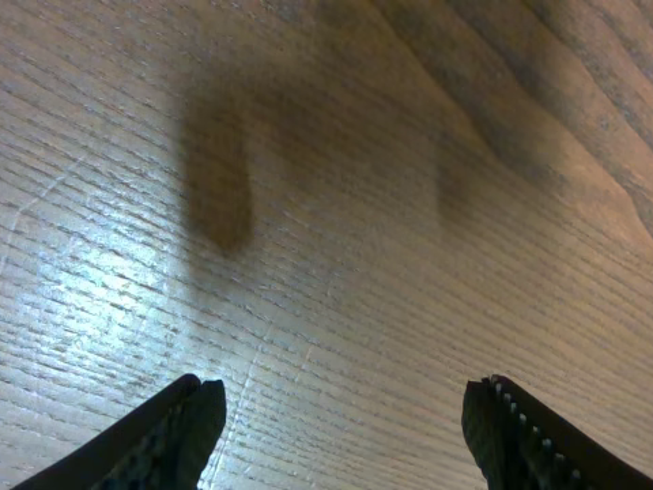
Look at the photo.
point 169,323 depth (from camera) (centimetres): 12.8
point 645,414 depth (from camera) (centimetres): 17.4
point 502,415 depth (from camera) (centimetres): 8.5
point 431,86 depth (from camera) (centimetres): 12.3
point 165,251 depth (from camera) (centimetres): 12.3
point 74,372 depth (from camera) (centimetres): 12.7
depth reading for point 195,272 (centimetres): 12.6
